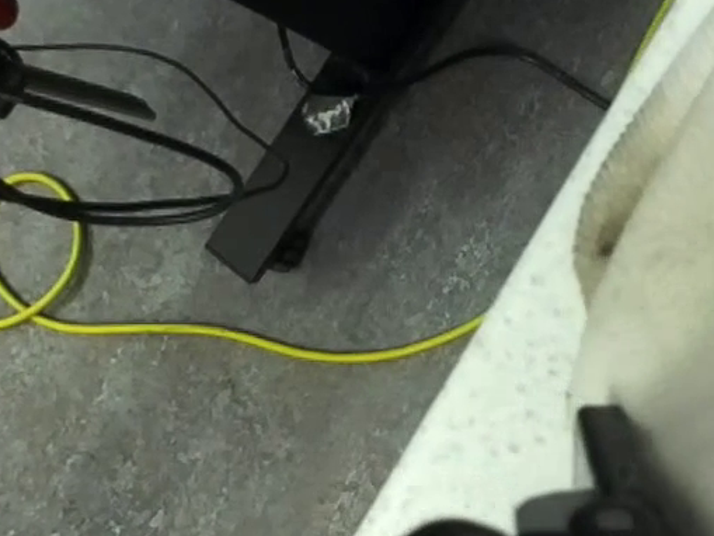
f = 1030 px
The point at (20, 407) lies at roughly 1281 mm from the camera.
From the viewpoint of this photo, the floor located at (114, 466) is 1240 mm away.
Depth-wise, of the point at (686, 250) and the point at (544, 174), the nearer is the point at (686, 250).
